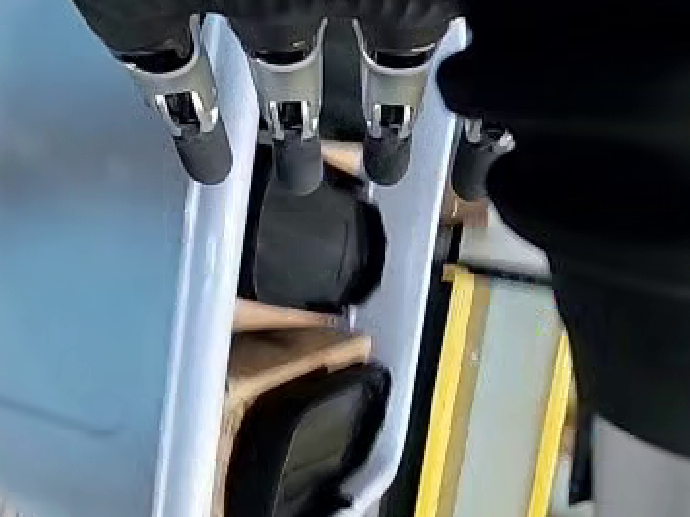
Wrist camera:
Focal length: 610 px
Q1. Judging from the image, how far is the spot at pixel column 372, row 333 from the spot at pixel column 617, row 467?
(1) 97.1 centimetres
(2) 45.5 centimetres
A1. 2

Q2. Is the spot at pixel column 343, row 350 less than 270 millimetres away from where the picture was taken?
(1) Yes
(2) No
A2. 2

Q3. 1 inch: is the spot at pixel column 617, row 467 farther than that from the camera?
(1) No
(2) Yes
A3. 2

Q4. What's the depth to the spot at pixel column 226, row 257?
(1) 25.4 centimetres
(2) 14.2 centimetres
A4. 1

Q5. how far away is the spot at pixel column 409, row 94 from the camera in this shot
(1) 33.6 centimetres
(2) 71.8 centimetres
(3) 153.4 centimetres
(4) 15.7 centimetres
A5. 4

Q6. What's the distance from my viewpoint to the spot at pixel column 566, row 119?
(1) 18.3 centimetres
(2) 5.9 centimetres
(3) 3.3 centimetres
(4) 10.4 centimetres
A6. 2

